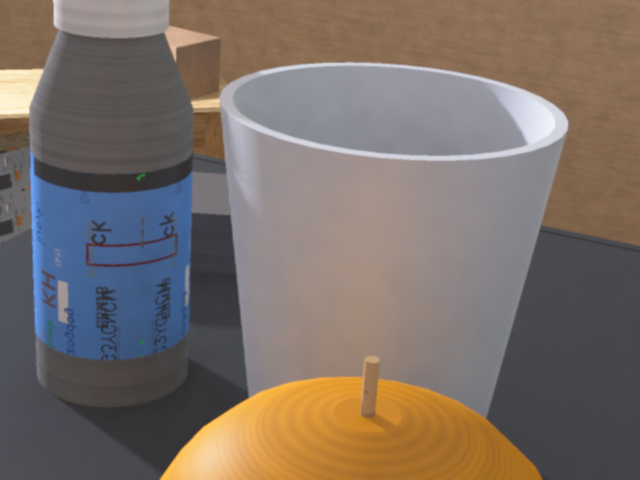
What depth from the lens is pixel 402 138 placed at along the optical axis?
12.73 inches

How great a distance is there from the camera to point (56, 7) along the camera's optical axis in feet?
1.017

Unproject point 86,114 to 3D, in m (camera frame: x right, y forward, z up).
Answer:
(-0.060, 0.307, 0.032)

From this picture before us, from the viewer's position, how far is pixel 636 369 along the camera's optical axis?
0.379m

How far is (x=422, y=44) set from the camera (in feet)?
13.385

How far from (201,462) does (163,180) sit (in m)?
0.133

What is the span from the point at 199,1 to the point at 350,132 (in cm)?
421.1

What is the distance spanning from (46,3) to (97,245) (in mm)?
4633

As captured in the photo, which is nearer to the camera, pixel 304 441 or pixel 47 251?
pixel 304 441

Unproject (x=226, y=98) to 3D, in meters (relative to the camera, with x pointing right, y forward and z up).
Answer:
(-0.022, 0.280, 0.033)

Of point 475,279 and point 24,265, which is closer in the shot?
point 475,279

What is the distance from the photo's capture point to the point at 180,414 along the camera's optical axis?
0.336 meters

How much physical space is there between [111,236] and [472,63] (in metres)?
3.792

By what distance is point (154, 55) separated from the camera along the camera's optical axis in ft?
1.027

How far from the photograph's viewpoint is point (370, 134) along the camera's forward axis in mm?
324

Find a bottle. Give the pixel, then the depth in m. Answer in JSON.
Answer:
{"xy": [111, 206], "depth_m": 0.315}

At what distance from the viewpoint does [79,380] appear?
0.335 meters

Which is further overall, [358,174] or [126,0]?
[126,0]
